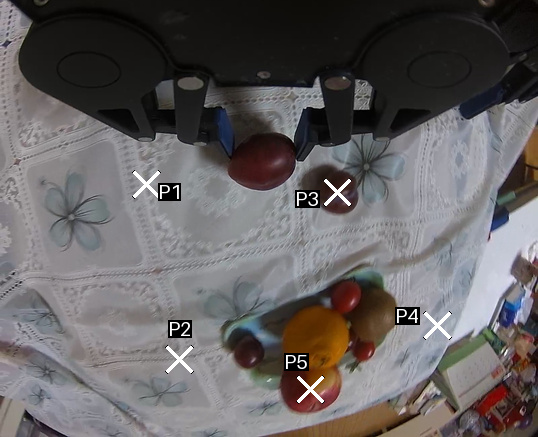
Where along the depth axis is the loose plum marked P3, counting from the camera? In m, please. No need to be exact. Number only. 0.19
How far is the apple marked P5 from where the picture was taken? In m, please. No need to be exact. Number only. 0.22
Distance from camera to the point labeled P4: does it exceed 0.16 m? yep
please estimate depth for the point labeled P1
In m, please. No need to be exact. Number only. 0.18
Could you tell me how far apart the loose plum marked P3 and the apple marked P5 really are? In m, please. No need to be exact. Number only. 0.20
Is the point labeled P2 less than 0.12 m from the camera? nope
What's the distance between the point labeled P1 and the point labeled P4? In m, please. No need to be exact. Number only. 0.51
